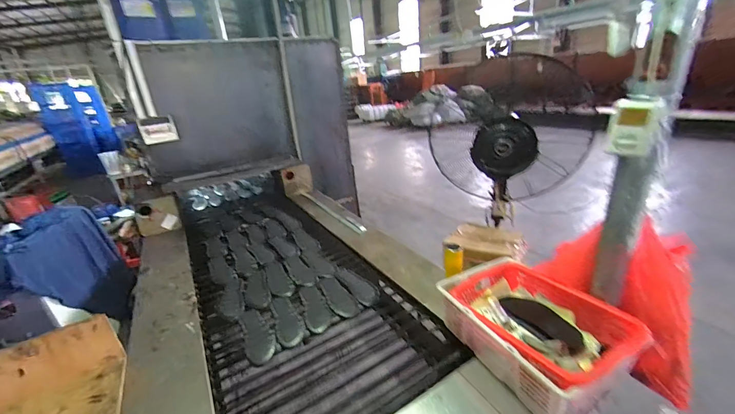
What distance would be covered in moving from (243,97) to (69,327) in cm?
185.1

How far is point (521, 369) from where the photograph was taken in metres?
0.782

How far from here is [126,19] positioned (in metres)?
1.958

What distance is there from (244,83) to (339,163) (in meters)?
0.956

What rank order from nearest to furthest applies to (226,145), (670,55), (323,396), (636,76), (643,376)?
(670,55), (636,76), (643,376), (323,396), (226,145)

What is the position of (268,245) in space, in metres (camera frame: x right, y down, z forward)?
(-0.556, 0.218, 1.768)

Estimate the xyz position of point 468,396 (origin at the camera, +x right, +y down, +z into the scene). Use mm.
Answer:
(283, 529, 879)

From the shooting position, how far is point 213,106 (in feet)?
7.661

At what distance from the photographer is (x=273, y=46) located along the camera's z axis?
2316 millimetres

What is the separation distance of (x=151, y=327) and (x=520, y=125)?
1726 mm

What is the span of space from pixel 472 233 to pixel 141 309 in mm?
1649

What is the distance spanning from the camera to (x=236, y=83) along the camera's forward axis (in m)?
2.353

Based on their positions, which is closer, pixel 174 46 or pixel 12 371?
pixel 12 371

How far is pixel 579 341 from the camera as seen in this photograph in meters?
0.944

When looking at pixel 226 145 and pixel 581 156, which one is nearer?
pixel 581 156

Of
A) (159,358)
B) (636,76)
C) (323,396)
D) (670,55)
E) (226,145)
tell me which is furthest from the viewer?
(226,145)

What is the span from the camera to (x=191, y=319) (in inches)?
48.71

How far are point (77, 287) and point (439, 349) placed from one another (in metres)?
1.691

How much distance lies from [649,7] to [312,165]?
2.229m

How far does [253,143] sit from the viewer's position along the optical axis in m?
2.511

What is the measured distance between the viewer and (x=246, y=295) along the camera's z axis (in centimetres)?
137.6

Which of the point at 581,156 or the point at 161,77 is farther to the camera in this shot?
the point at 161,77

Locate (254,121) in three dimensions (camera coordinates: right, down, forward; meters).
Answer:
(-0.889, -0.667, 2.470)
